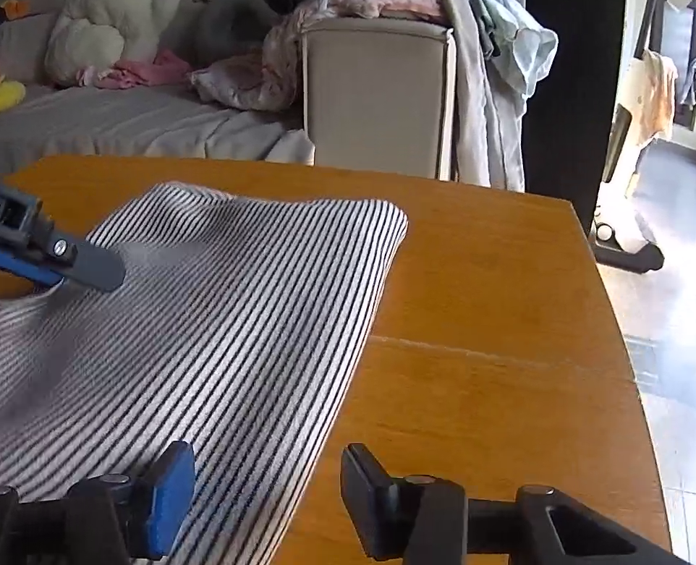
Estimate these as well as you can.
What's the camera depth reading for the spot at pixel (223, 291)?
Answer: Approx. 25 cm
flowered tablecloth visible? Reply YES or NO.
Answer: NO
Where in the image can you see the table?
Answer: (490, 359)
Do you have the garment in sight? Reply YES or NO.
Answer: YES
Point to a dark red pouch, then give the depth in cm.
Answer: There isn't a dark red pouch in this view.
